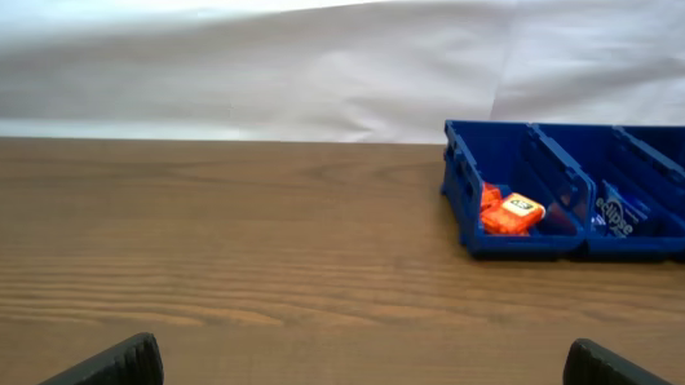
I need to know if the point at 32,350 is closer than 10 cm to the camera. no
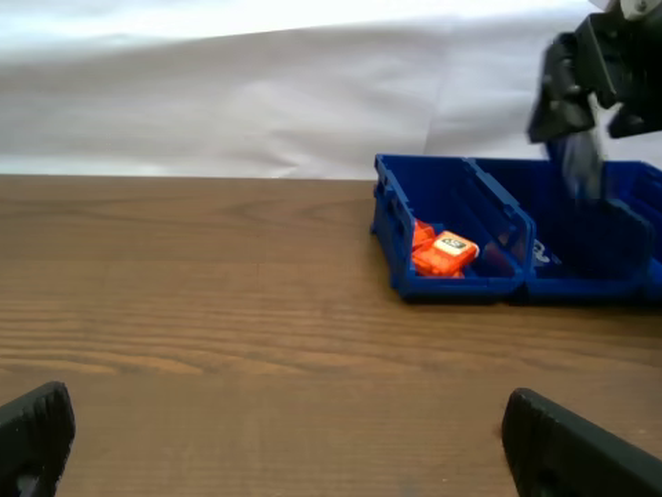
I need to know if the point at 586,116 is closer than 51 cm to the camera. yes
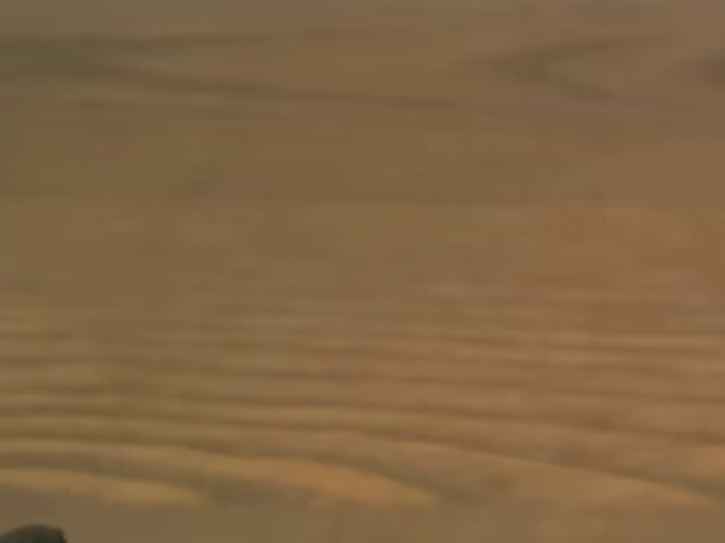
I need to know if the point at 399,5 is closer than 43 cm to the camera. no
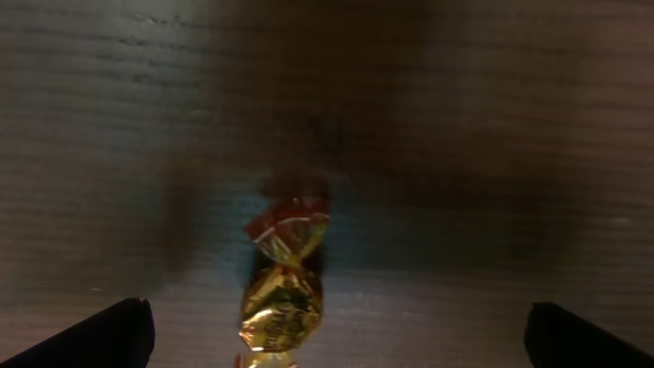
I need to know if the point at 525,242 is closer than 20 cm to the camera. yes
